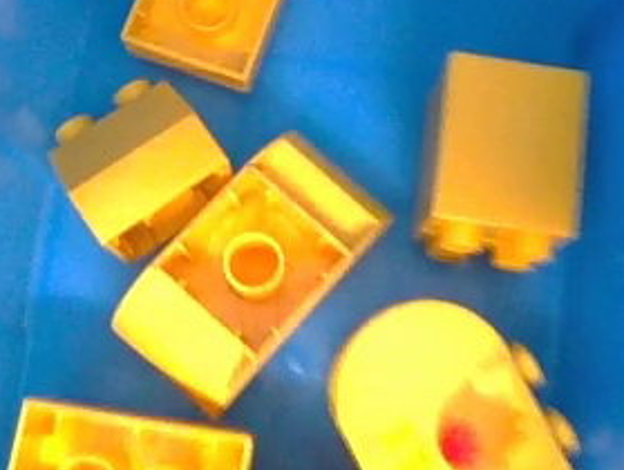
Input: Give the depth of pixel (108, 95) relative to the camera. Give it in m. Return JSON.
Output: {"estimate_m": 0.217}
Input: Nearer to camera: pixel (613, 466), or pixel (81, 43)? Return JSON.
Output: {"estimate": "pixel (613, 466)"}
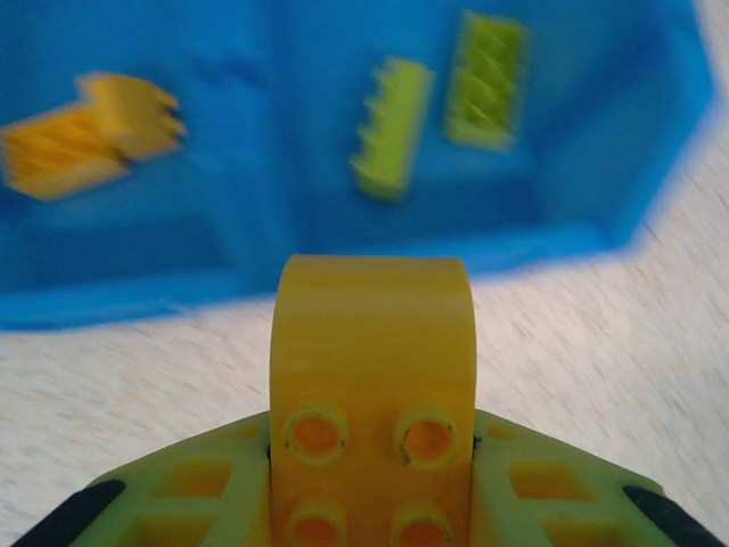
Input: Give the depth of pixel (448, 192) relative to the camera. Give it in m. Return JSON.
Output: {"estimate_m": 0.243}
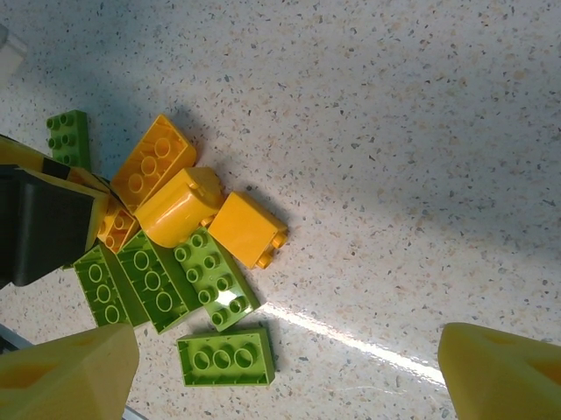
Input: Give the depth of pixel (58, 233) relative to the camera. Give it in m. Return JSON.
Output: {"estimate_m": 0.184}
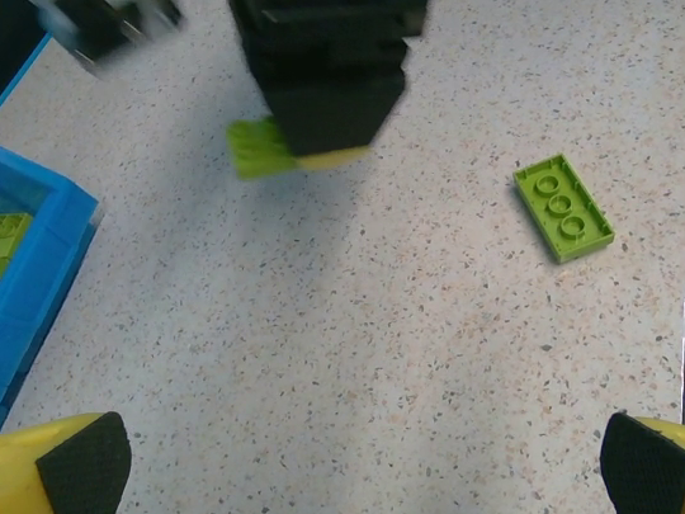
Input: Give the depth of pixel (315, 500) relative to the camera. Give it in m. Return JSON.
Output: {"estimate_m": 0.262}
